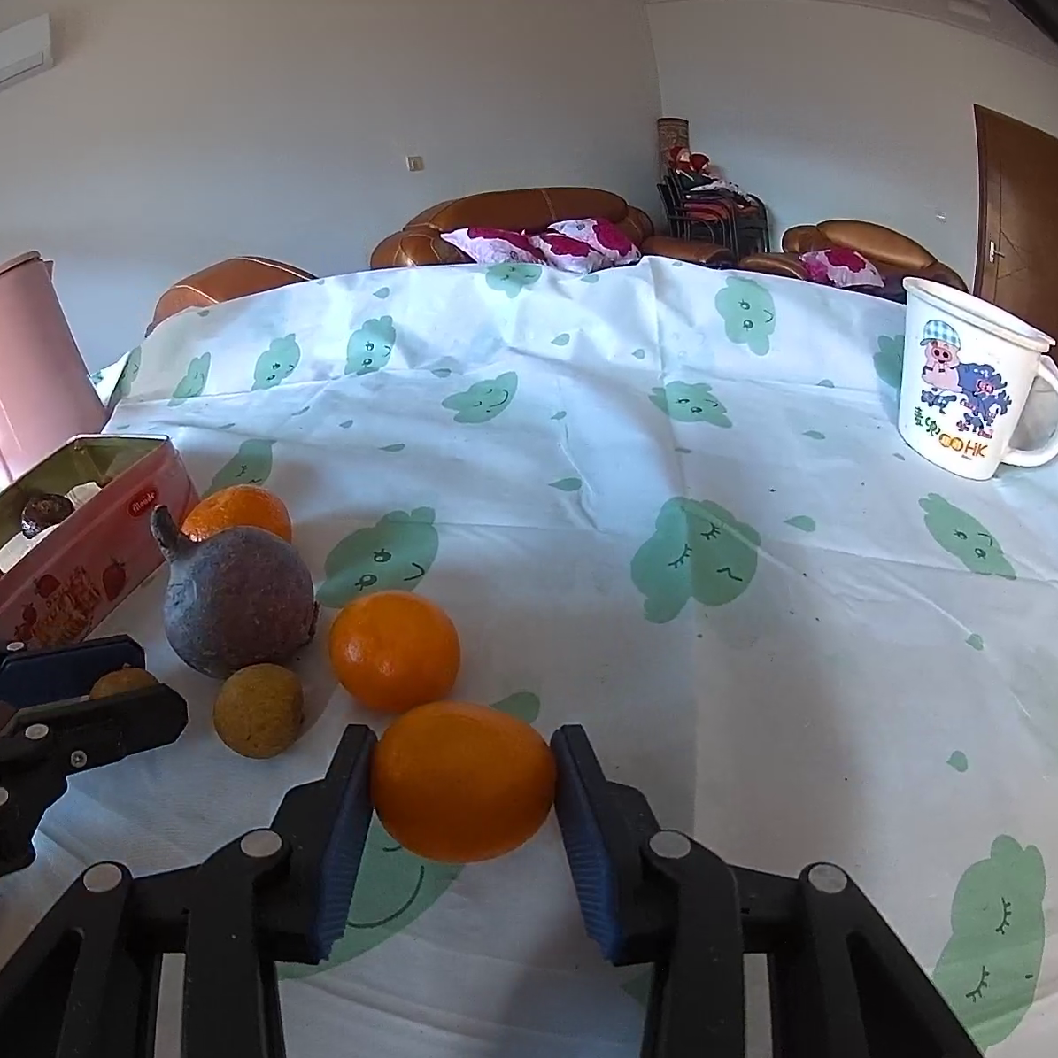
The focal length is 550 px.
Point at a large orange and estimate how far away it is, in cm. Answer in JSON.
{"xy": [460, 779], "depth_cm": 9.8}
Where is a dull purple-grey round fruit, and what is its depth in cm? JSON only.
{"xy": [239, 603], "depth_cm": 14.5}
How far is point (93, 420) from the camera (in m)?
0.430
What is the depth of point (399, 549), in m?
0.211
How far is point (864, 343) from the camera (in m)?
0.266
